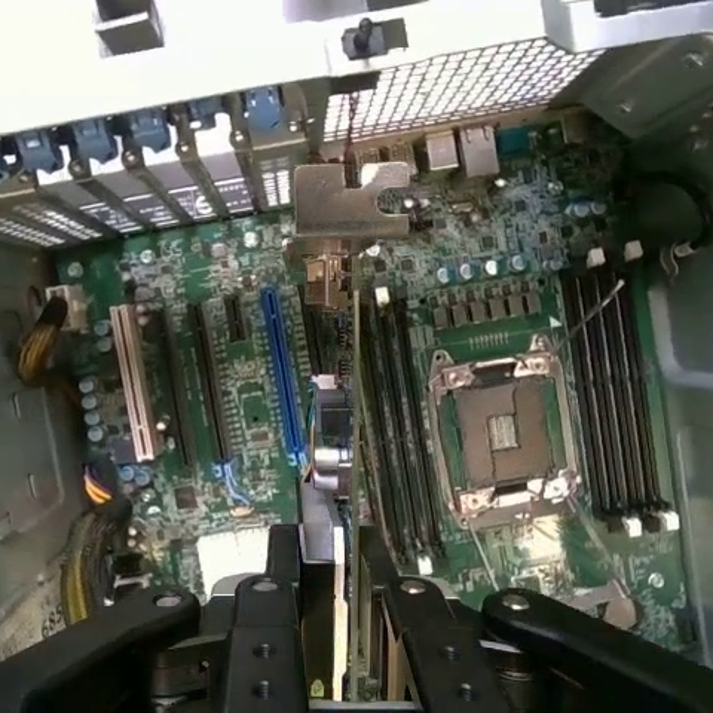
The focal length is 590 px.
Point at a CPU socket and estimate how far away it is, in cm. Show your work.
Location: (501, 430)
Edge pixels: (491, 359), (515, 521)
Size in pixels = √((515 - 491)² + (521 - 359)²) = 164 px
Real size ≈ 8.9 cm
Distance from the camera = focal length · real size / size in pixels = 590 · 8.9 / 164 = 32.0 cm
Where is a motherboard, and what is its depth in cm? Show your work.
Location: (501, 486)
Edge pixels: (89, 459), (657, 379)
Size in pixels = √((657 - 89)² + (459 - 379)²) = 574 px
Real size ≈ 32.0 cm
Distance from the camera = focal length · real size / size in pixels = 590 · 32.0 / 574 = 32.9 cm
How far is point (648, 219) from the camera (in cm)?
30.8
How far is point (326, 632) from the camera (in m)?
0.126
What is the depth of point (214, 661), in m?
0.096
